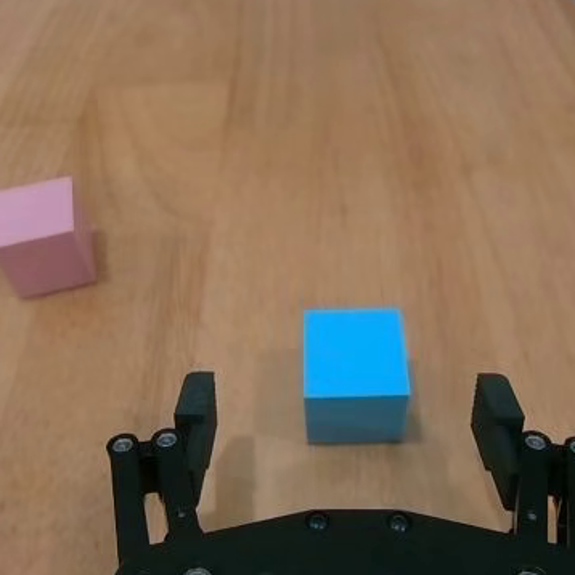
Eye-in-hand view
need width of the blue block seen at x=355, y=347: Somewhere near 2.9 cm.
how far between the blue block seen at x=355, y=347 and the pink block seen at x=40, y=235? My estimate is 11.9 cm.
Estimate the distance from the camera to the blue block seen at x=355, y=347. Looks like 18.6 cm.
